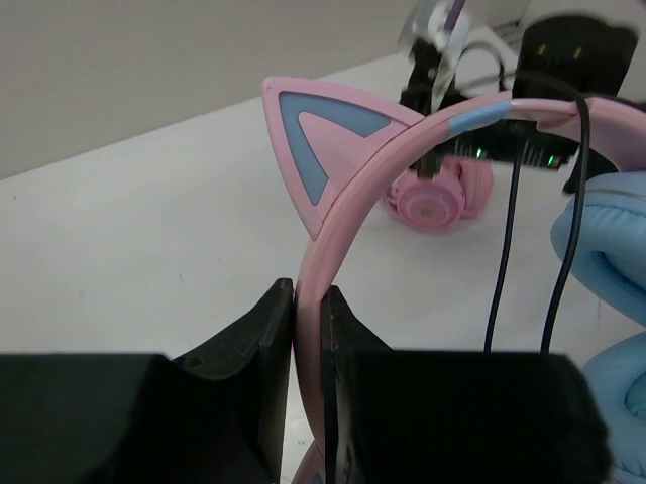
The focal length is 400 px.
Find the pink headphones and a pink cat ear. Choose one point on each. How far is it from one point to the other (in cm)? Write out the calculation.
Pink headphones: at (429, 204), depth ≈ 57.7 cm
Pink cat ear: at (328, 128), depth ≈ 13.2 cm
Gap in the image plane ≈ 15.5 cm
Depth gap = 57.7 − 13.2 = 44.5 cm
Distance = √(gap in the image plane² + depth gap²) = √(15.5² + 44.5²) = 47.1 cm
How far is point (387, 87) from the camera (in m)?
0.797
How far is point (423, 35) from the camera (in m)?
0.287
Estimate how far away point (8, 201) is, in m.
0.684
